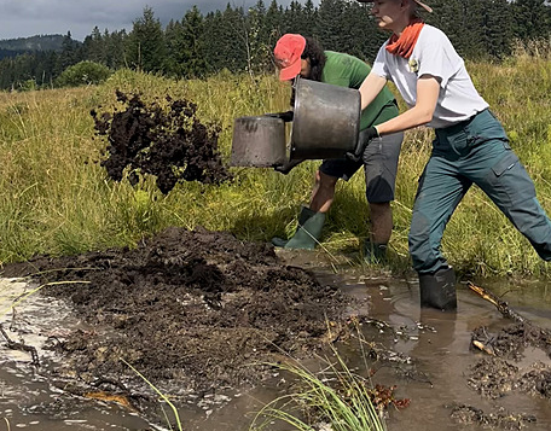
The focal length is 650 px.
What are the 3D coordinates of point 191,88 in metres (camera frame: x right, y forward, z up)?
(-1.23, 9.53, 1.86)

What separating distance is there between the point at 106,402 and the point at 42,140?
180 inches

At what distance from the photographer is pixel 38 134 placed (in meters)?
7.01

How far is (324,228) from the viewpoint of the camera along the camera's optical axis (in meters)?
5.88

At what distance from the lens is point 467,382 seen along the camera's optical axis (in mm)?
3083

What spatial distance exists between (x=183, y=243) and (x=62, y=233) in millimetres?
988

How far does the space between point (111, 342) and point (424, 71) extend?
220cm

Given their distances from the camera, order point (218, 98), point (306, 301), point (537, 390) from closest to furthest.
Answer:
1. point (537, 390)
2. point (306, 301)
3. point (218, 98)

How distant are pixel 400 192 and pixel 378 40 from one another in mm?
63459

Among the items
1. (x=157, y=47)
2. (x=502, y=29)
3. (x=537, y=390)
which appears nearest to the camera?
(x=537, y=390)

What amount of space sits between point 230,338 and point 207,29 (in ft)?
229

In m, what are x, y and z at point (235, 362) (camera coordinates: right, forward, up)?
(-0.20, 3.26, -0.72)

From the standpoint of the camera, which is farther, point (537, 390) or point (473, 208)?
point (473, 208)

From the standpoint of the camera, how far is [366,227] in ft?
18.7

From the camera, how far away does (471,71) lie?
35.9 feet

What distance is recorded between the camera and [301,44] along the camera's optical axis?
451 centimetres

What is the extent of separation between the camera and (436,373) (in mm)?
3210

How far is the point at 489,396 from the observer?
2918mm

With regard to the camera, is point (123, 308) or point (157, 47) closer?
point (123, 308)

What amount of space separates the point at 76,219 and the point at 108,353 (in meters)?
2.38

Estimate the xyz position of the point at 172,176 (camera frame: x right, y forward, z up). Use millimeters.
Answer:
(-685, 4348, 258)

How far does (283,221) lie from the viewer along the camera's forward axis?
607cm

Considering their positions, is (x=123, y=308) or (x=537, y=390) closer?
(x=537, y=390)
